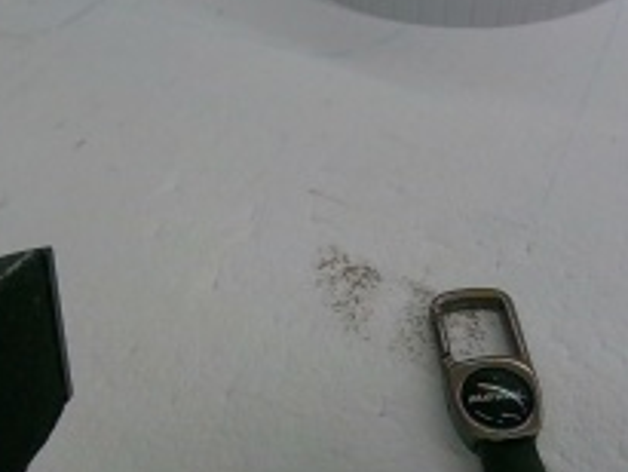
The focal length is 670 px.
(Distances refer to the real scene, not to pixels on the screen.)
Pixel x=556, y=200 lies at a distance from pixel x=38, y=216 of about 0.16 metres.
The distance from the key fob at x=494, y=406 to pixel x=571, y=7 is 0.18 metres.
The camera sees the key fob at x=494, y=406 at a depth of 0.15 metres.
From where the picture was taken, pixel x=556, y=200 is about 0.20 metres away.
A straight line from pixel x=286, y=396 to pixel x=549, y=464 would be 0.06 metres long.
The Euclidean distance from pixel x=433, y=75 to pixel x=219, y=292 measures 0.12 metres.
